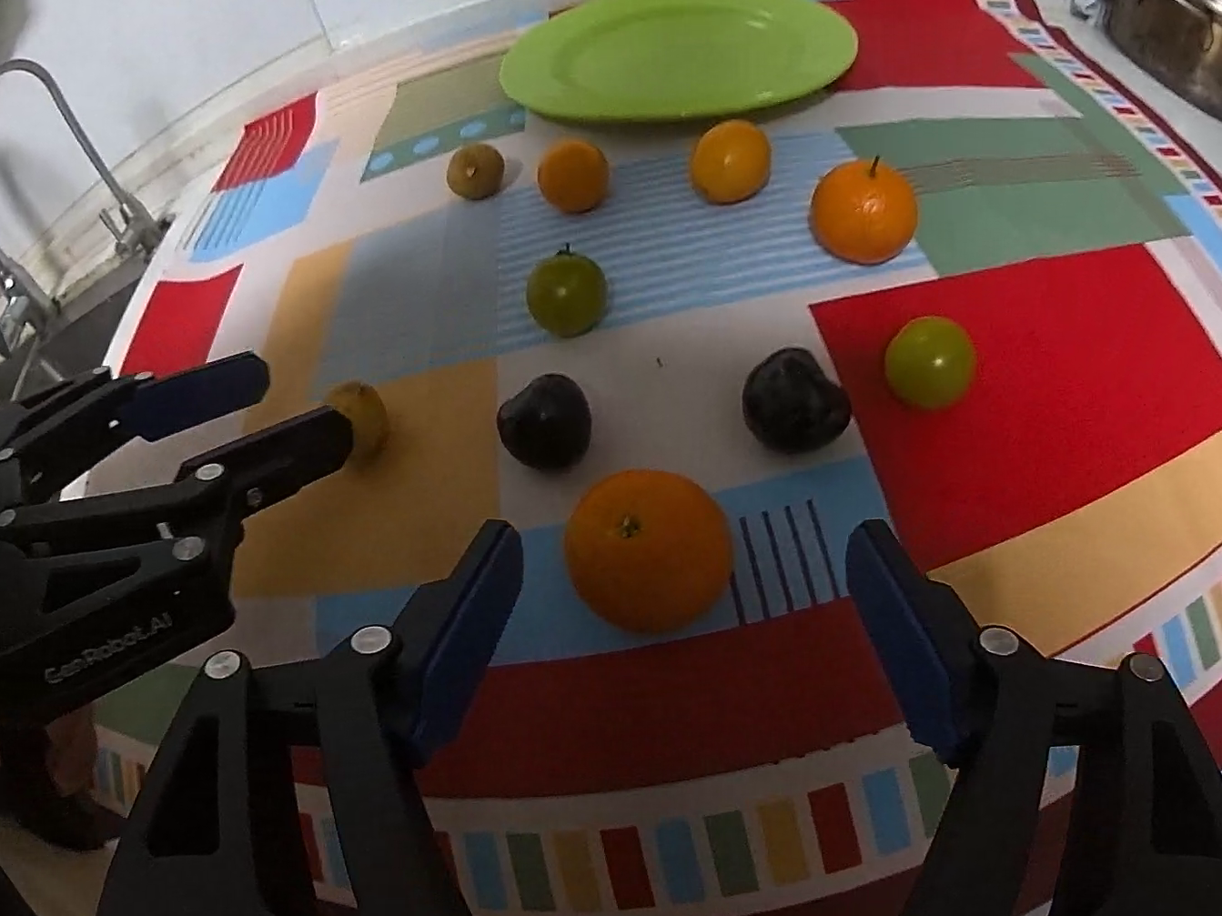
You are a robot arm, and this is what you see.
Suppose the big round orange at <648, 543> and the small shiny green fruit at <931, 358> switched positions. On which side of the small shiny green fruit at <931, 358> would the big round orange at <648, 543> then be, right or left?
right

Reading this image like a line of English text, which would you reach first, the small shiny green fruit at <931, 358> or the big round orange at <648, 543>?
the big round orange

